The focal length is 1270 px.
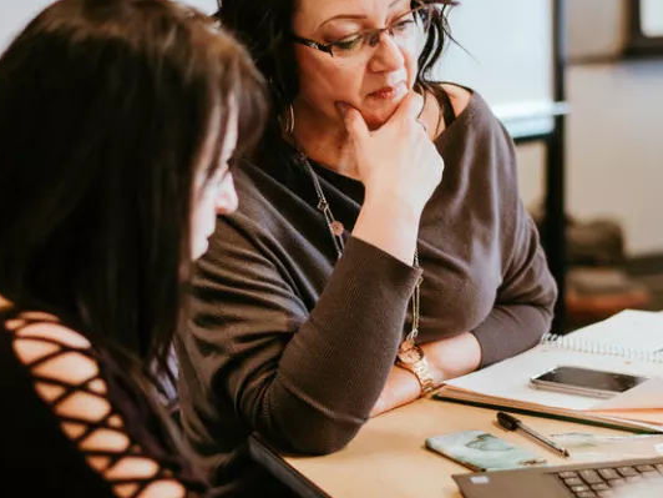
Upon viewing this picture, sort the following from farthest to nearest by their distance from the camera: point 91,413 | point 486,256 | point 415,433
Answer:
point 486,256 > point 415,433 > point 91,413

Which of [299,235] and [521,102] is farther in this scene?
[521,102]

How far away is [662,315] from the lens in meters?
1.87

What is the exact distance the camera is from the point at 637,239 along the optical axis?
4530 millimetres

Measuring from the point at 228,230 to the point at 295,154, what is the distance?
17 centimetres

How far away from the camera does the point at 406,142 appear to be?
1630 mm

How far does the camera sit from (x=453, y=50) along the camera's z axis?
350cm

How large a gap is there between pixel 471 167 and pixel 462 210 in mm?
71

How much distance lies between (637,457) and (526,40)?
2471mm

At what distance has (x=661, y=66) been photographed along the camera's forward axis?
4.39 metres

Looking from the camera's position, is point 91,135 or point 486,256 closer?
point 91,135

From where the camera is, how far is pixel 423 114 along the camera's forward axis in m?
1.82

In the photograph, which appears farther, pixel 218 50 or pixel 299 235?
pixel 299 235

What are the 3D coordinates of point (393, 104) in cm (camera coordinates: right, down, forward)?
(8, -19, 169)

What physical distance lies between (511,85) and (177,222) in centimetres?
272

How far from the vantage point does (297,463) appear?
1.41 m

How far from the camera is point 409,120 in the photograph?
1669 mm

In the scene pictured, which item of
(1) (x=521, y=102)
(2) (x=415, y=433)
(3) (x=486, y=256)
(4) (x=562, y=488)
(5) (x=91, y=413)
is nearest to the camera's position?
(5) (x=91, y=413)

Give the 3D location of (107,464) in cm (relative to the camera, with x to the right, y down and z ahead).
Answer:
(-17, 16, 98)

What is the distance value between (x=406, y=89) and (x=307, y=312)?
1.10 ft

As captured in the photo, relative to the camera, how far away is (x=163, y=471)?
3.30ft

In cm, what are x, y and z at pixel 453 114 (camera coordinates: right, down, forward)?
(18, -20, 184)

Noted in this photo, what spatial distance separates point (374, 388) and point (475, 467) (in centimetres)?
15
